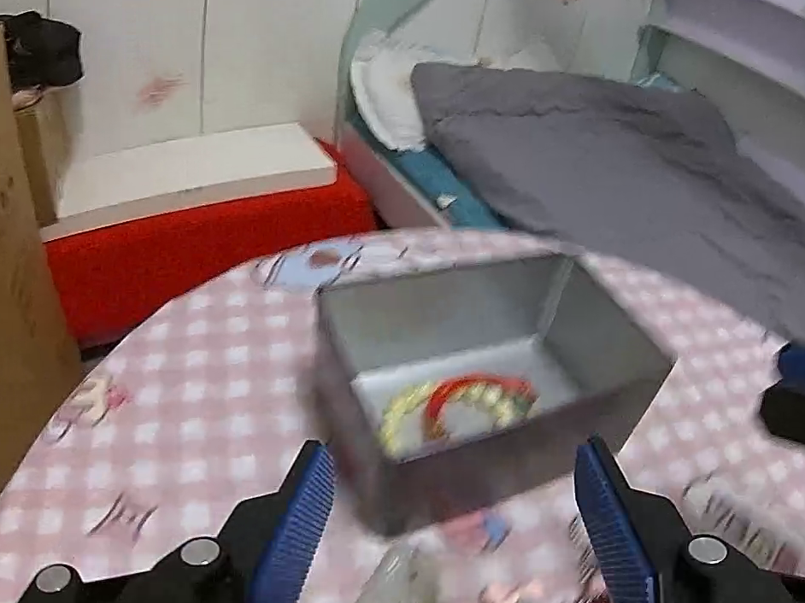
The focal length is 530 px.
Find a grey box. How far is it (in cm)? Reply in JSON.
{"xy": [537, 319], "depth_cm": 30.8}
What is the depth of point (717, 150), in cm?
136.7
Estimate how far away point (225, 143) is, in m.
1.171
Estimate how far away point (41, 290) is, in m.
0.712
